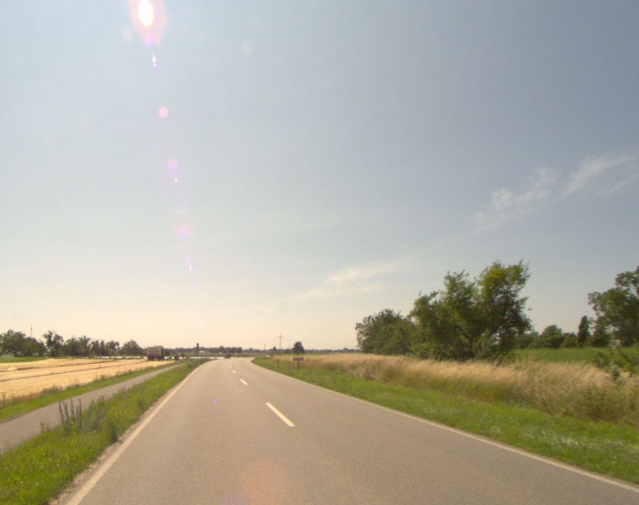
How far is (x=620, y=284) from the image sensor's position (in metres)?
87.6

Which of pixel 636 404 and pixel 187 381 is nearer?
pixel 636 404

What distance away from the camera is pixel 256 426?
9212 mm

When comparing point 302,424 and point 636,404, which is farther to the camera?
point 636,404

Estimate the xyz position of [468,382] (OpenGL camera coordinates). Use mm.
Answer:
(4915, -4554, -16693)

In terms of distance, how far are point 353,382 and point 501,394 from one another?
9203 mm

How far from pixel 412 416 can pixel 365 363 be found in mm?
18384

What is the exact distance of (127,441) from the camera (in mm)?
7262

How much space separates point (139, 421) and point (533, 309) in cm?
2110

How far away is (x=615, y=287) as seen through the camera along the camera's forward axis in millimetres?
82710

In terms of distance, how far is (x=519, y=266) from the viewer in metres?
24.8

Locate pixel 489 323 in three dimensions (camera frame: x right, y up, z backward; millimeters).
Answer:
(8198, -3820, -25456)

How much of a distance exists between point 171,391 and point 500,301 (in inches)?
676

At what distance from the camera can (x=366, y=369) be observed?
2629 cm

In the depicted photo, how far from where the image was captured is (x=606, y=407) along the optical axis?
36.5 ft

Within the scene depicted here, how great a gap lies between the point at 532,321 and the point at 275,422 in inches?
753

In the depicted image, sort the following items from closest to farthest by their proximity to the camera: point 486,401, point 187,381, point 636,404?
point 636,404 → point 486,401 → point 187,381

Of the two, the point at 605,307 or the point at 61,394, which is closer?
the point at 61,394

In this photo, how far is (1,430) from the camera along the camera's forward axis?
991 cm

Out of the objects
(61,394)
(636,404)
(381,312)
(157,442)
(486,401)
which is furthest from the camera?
(381,312)

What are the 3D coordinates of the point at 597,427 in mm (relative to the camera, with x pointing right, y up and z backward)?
(5852, -3907, -11003)

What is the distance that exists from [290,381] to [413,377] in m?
6.81

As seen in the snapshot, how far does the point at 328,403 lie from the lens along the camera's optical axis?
13947 millimetres
